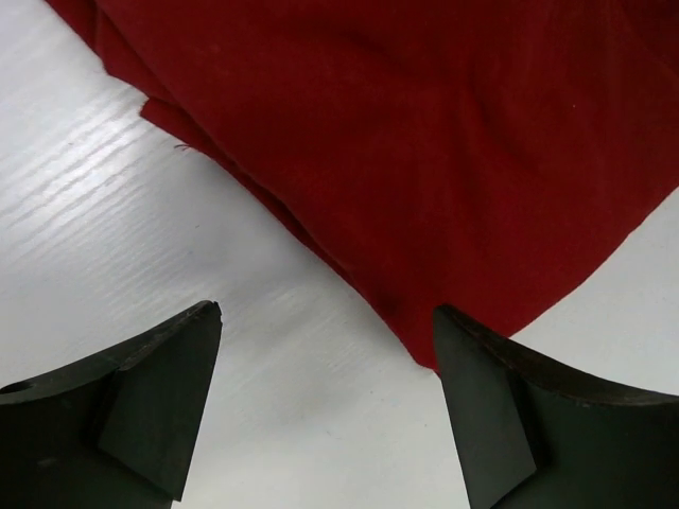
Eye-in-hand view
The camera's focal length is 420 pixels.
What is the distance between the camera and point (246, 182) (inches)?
6 inches

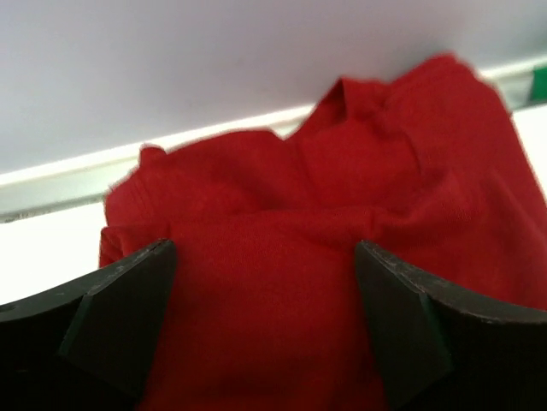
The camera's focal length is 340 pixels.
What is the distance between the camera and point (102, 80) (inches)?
7 inches

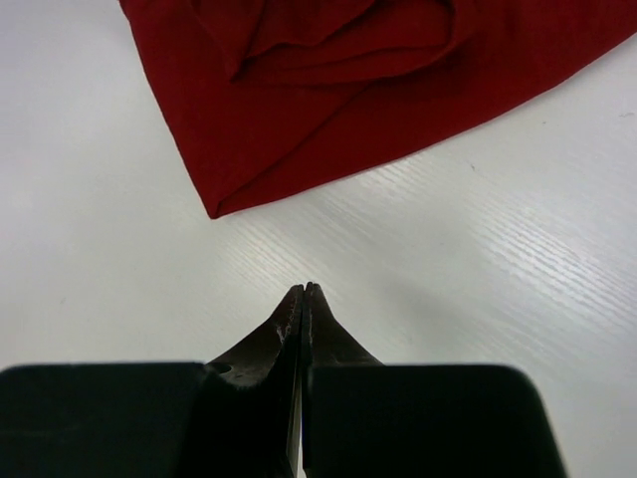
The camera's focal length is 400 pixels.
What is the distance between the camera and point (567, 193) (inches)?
8 inches

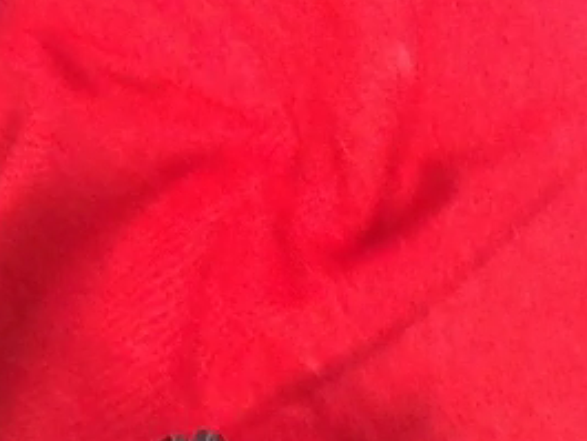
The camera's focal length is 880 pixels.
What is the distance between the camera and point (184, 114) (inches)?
7 inches

